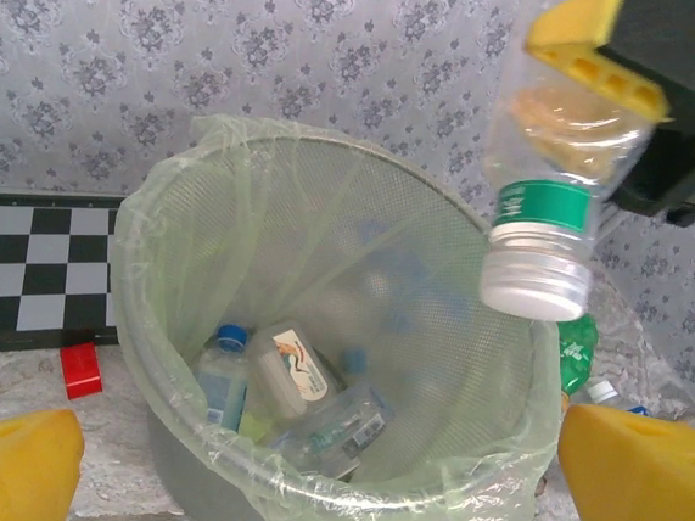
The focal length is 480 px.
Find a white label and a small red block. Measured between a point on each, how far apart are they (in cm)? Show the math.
White label: at (309, 381), depth ≈ 47.9 cm
Small red block: at (79, 358), depth ≈ 47.3 cm
Offset in the image plane ≈ 23.1 cm
Depth offset = 47.9 − 47.3 = 0.6 cm
Total distance = √(offset in the image plane² + depth offset²) = √(23.1² + 0.6²) = 23.1 cm
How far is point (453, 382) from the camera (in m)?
0.37
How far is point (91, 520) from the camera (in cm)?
40.9
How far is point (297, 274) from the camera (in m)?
0.47
